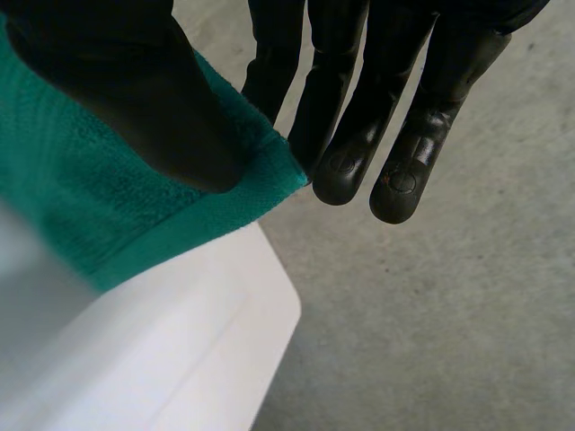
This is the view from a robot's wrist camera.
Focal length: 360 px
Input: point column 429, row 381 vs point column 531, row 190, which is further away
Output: Point column 429, row 381.
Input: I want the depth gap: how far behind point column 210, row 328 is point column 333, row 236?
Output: About 25.5 cm.
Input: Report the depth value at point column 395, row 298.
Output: About 76.3 cm.
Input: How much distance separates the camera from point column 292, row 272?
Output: About 81.6 cm.
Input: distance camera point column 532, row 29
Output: About 57.6 cm.
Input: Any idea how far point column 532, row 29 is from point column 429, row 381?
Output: About 71.9 cm.
